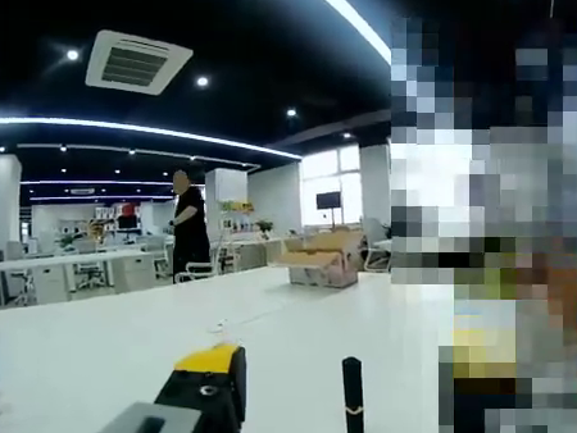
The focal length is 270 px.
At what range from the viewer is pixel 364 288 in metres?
0.85

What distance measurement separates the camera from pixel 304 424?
246mm

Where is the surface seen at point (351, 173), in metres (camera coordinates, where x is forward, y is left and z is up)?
(5.761, -1.369, 0.944)

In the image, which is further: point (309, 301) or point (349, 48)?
point (349, 48)

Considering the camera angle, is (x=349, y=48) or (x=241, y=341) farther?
(x=349, y=48)

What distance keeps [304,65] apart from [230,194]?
2938 millimetres

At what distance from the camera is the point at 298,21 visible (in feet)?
7.12

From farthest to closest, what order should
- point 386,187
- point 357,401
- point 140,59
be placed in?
point 386,187, point 140,59, point 357,401

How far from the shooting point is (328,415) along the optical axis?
10.12 inches

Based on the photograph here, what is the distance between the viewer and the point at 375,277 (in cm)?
101.4

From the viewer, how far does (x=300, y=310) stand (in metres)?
0.69

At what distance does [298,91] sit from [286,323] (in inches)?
143.72

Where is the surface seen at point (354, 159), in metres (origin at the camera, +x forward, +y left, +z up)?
(5.725, -1.419, 1.258)

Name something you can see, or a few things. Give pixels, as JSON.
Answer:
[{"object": "white table", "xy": [119, 346]}]

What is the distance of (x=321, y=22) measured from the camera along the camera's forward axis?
2.21 metres

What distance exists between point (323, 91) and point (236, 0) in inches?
83.44

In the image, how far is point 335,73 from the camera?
3179 mm

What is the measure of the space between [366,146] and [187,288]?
17.204 ft
